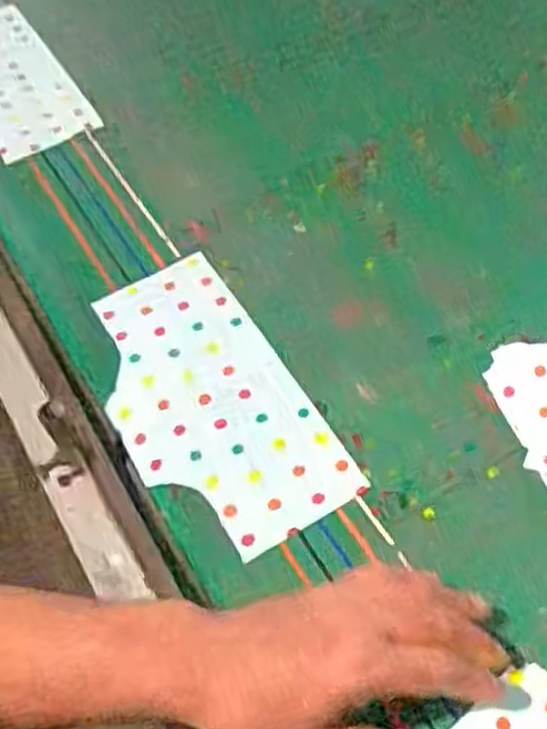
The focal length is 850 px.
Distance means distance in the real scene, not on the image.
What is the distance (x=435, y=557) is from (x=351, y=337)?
0.698 feet

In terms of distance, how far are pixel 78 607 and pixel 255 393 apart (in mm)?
266

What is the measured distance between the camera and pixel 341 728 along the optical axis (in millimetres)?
440

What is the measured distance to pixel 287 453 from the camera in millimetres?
640

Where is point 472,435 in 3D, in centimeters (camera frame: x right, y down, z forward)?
(14.8, 5.4, 61.7)

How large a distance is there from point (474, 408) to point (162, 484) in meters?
0.244

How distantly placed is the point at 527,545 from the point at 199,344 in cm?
32.0

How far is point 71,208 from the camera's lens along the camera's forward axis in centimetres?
94.7

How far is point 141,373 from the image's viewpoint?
721 mm

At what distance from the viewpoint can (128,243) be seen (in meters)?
0.911

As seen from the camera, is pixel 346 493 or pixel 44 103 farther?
pixel 44 103

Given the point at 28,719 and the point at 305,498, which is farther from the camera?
the point at 305,498

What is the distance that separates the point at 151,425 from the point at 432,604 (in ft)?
0.994

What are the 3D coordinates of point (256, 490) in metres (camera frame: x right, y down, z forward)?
(-0.011, 0.093, 0.626)

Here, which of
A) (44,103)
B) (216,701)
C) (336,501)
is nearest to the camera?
(216,701)

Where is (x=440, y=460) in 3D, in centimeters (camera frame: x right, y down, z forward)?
(12.2, 7.1, 61.1)

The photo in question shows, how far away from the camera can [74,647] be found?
1.426 ft

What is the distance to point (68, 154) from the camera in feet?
3.064

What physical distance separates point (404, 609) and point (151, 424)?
0.987 feet

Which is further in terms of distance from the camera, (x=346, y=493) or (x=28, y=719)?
(x=346, y=493)

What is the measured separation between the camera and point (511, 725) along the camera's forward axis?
482mm

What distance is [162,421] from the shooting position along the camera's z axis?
2.259ft

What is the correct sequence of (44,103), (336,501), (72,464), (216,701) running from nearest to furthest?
(216,701) → (336,501) → (72,464) → (44,103)
